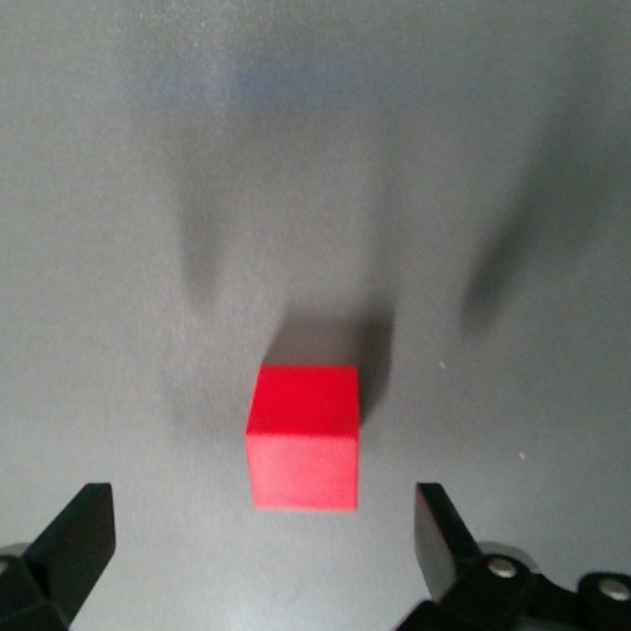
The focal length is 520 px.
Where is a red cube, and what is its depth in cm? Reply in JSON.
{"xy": [303, 428], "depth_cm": 16.3}
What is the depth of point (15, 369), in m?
0.203
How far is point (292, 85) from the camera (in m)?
0.138
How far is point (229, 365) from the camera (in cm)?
19.2
